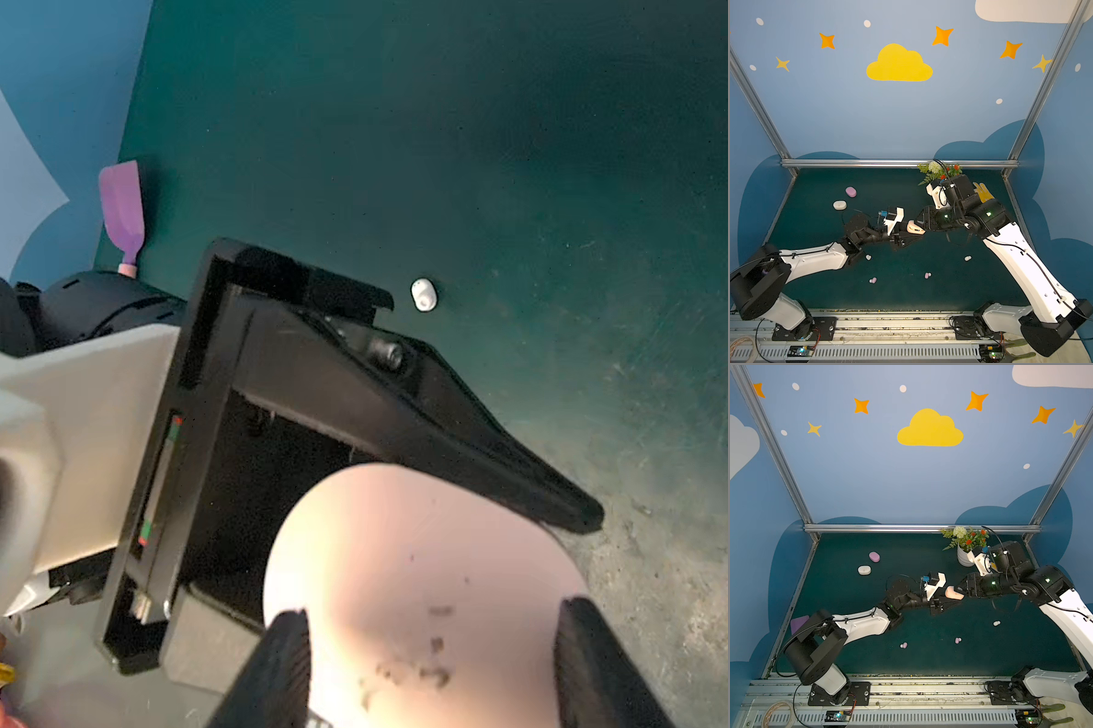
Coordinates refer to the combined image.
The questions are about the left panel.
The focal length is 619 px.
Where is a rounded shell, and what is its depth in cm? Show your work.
Pixel: (418, 600)
Endpoints: (272, 547), (555, 689)
Size in pixels = √((555 − 272)² + (689 − 547)²) = 317 px
Real size ≈ 5.1 cm
Distance = focal length × real size / size in pixels = 619 × 5.1 / 317 = 10.0 cm
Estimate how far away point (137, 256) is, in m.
0.654
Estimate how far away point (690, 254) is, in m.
0.355
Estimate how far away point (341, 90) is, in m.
0.516
